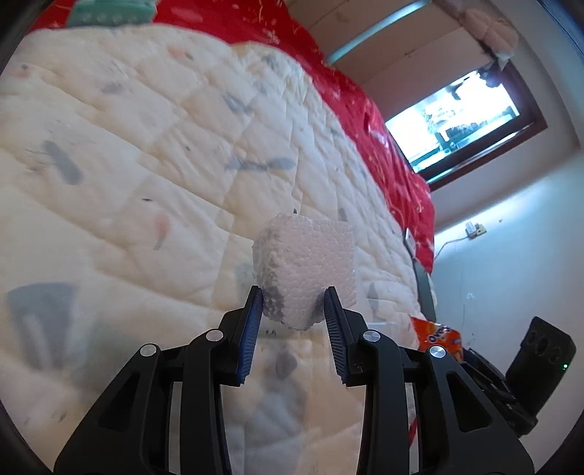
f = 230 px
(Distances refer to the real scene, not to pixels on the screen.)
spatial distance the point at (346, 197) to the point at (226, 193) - 21 centimetres.
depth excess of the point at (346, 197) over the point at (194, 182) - 18 centimetres.
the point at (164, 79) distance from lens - 16 centimetres.
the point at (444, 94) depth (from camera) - 127 centimetres.
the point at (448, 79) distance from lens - 107 centimetres.
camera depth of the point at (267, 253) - 11 centimetres.
